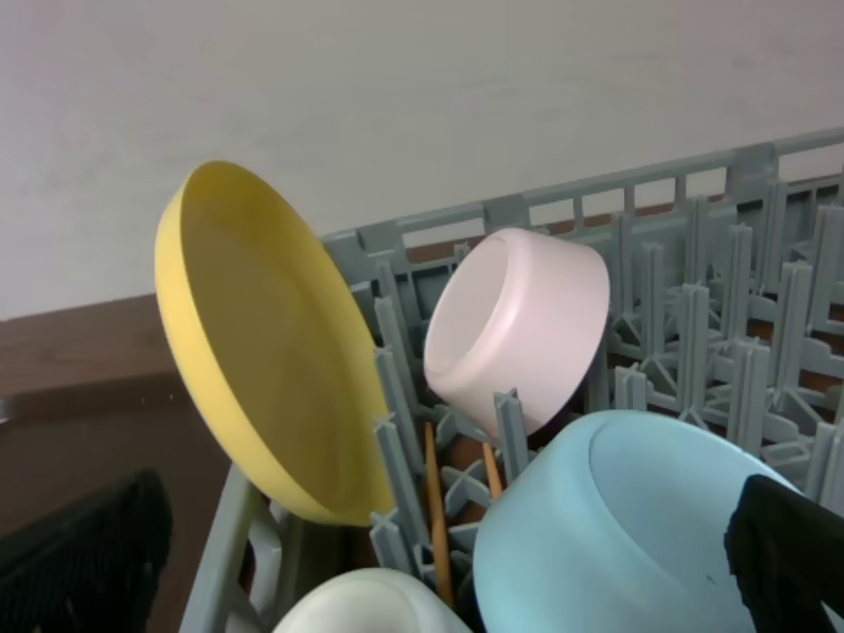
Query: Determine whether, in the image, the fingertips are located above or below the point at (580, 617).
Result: above
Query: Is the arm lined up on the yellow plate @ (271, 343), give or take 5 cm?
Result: no
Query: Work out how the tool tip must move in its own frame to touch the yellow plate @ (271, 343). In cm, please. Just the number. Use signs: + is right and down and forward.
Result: -8.4, 5.6, 17.1
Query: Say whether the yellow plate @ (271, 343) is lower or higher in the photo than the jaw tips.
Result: higher
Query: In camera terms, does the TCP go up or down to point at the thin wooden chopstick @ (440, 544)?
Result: down
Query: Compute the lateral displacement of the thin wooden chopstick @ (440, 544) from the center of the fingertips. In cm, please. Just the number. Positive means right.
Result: -0.3
